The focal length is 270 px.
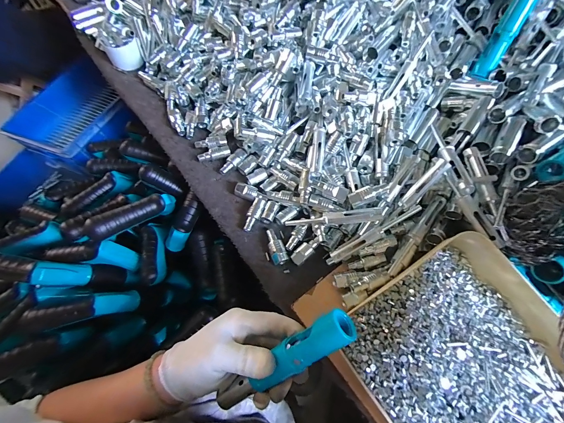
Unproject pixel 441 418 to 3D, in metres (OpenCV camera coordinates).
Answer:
(0.167, 0.216, 0.278)

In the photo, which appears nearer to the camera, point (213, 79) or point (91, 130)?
point (213, 79)

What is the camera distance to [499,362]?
31.1 cm

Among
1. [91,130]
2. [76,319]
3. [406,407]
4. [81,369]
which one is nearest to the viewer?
[406,407]

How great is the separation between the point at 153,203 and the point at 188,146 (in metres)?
0.118

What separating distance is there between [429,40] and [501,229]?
313mm

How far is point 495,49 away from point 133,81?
618 millimetres

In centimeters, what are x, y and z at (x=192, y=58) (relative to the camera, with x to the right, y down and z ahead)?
(-15.5, -26.5, 46.4)

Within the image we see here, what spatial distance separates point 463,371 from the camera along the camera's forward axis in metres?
0.297

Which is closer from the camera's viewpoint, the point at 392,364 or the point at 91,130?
the point at 392,364

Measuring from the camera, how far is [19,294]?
0.403 metres

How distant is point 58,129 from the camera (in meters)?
0.813

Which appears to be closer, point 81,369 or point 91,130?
point 81,369

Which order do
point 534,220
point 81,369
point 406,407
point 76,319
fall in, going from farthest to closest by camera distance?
point 81,369, point 76,319, point 534,220, point 406,407

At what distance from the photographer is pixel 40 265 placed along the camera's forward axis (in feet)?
1.193

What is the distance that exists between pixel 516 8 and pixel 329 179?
14.52 inches

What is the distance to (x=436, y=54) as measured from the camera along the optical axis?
0.427m

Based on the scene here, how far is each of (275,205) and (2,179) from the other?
3.420ft

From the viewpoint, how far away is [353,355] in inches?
11.64

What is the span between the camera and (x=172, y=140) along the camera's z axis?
456mm

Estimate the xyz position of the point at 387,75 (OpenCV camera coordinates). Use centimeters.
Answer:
(17.1, -21.9, 43.2)

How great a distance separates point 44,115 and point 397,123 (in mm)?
1033

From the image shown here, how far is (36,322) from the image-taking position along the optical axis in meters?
0.369
